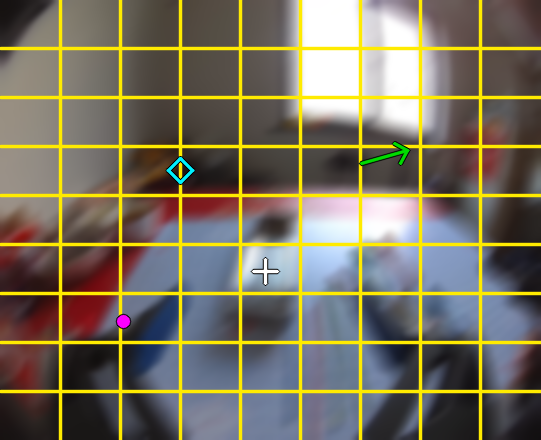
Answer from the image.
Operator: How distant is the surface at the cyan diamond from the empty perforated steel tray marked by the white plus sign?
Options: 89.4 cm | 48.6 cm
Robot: 89.4 cm
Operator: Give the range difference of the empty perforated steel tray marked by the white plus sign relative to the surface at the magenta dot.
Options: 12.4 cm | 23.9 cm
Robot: 12.4 cm
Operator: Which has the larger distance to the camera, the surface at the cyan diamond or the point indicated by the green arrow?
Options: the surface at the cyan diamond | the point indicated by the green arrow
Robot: the point indicated by the green arrow
